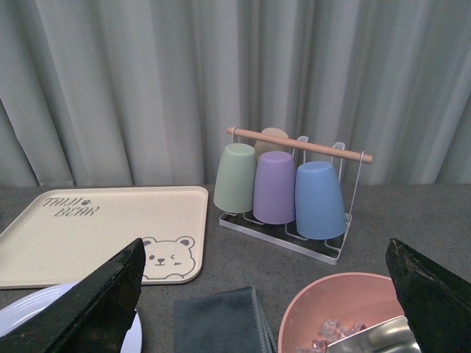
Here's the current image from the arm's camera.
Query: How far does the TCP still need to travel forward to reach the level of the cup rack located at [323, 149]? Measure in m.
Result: ~0.356 meters
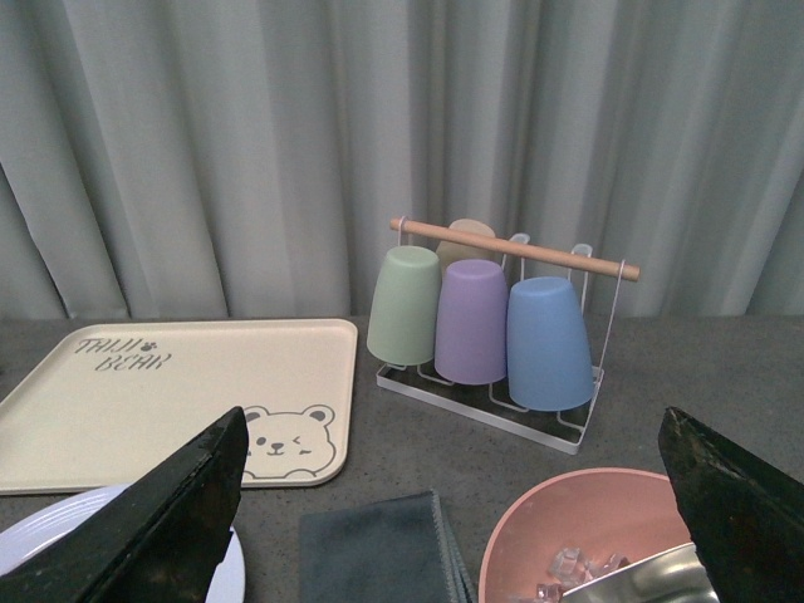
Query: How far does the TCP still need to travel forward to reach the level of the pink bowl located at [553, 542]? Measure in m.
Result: ~0.143 meters
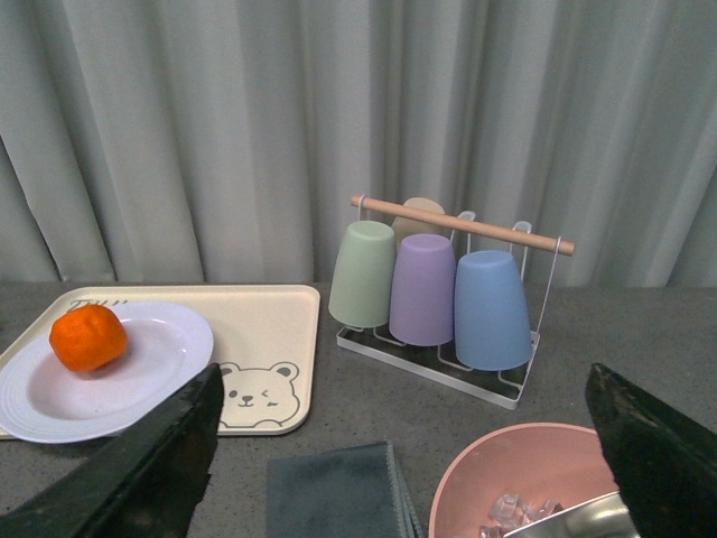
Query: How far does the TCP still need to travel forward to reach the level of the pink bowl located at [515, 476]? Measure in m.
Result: ~0.148 meters
